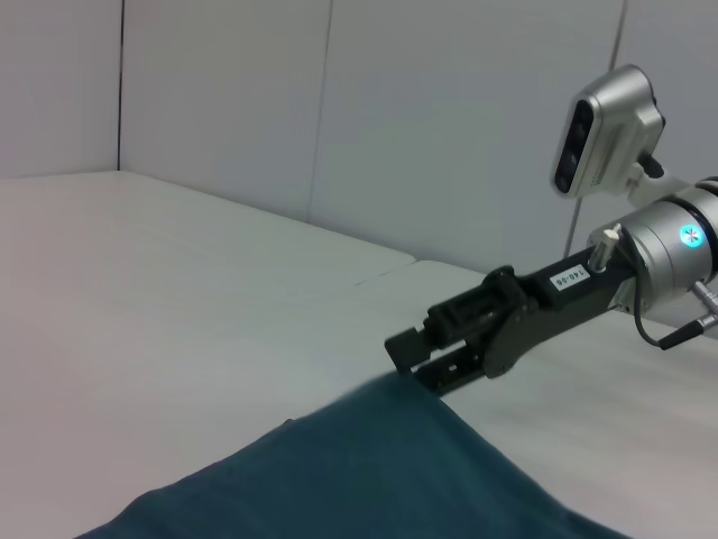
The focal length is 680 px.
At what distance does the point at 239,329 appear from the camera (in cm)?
61.3

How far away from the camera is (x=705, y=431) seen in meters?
0.547

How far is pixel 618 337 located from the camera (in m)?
0.737

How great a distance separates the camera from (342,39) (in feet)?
3.095

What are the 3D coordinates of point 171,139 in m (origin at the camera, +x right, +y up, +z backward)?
(-0.298, 0.222, -1.134)

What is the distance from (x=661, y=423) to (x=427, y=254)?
0.448 meters

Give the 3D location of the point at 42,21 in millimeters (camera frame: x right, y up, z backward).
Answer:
(-448, 366, -1000)

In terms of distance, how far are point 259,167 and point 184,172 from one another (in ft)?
0.507

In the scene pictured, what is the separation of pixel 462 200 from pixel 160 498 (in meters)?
0.628

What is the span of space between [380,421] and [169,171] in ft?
2.634

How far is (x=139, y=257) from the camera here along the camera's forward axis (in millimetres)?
766

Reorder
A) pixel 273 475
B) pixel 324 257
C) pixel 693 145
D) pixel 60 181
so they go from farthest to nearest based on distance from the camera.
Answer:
1. pixel 60 181
2. pixel 324 257
3. pixel 693 145
4. pixel 273 475

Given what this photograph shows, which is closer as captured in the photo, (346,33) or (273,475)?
(273,475)

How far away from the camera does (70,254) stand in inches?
29.38

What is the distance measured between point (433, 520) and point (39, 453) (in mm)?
229

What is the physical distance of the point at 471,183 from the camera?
0.896 meters

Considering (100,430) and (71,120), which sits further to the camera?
(71,120)

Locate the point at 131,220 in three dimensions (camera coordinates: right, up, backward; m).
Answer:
(-0.290, 0.071, -0.908)

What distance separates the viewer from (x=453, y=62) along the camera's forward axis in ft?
2.862

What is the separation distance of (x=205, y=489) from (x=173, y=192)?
772 mm

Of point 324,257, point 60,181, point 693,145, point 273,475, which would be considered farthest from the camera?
point 60,181

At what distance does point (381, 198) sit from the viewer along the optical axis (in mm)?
967

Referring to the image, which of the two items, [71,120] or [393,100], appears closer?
[393,100]
